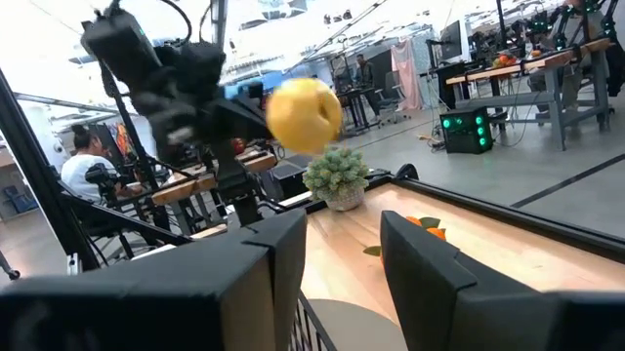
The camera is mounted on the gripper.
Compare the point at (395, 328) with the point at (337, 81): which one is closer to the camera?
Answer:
point at (395, 328)
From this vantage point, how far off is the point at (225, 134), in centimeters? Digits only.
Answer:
39.1
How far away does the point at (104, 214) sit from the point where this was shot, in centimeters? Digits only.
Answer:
70.5
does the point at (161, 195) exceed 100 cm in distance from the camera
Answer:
yep
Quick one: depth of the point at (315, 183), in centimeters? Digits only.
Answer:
71.7
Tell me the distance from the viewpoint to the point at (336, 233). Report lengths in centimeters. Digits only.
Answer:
63.3
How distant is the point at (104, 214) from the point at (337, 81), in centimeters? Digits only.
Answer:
525.1
